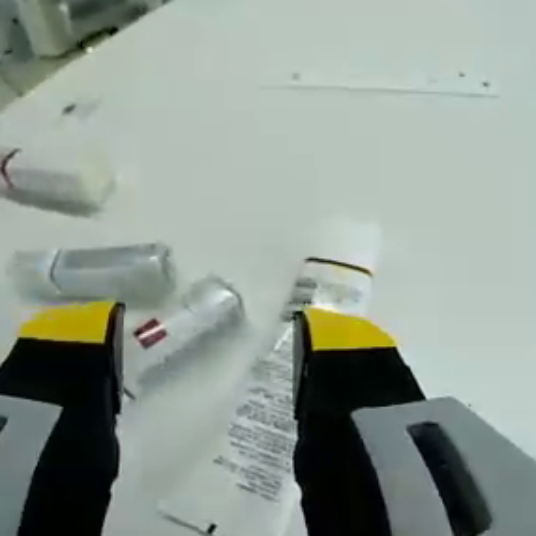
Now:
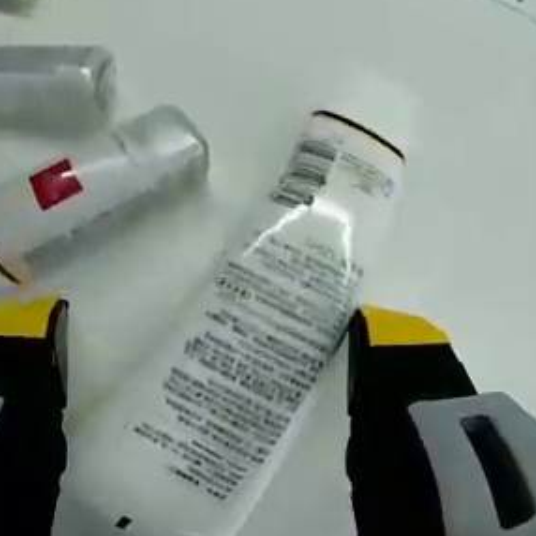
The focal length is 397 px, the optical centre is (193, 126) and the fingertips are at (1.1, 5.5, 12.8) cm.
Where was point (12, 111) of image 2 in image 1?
[108, 292]
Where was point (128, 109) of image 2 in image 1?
[185, 279]
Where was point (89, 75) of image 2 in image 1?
[157, 261]
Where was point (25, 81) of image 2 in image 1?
[113, 272]
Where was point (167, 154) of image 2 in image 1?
[216, 305]
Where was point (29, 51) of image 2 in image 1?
[111, 250]
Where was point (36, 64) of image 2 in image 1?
[118, 258]
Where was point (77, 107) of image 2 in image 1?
[152, 283]
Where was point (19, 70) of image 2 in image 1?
[108, 264]
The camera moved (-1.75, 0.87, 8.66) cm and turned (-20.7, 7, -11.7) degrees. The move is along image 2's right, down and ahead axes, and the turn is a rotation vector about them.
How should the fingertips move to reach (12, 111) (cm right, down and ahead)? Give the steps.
In image 1: (108, 292)
Lens distortion: large, but it has little effect on this depth
With the camera's turn undone = (108, 292) rotated by (20.7, -7, 11.7) degrees = (47, 119)
Parallax in x = 47 - 12 = 35 px
Pixels from centre = 47 - 193 = -146 px
Depth = (focal length * move right - pixels from centre * move ahead) / parallax = (397 * (-1.75) - (-146) * 8.66) / 35 = (-694.75 - (-1264.36)) / 35 = 569.61 / 35 = 16.3 cm
Right of the camera: about -8.0 cm
Down from the camera: about -0.7 cm
Offset = (right, down, depth) - fingertips = (-8.0, -0.7, 16.3) - (1.1, 5.5, 12.8) = (-9.1, -6.2, 3.5) cm
Between the fingers? no
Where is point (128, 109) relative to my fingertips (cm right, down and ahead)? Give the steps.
In image 1: (185, 279)
Lens distortion: too large to triangulate
Depth by eye: about 18.1 cm
Right of the camera = (x - centre x) * depth / focal length = (128 - 193) * 18.1 / 397 = -3.0 cm
Down from the camera = (y - centre y) * depth / focal length = (109 - 126) * 18.1 / 397 = -0.8 cm
Offset = (right, down, depth) - fingertips = (-3.0, -0.8, 18.1) - (1.1, 5.5, 12.8) = (-4.1, -6.3, 5.3) cm
Between the fingers? no
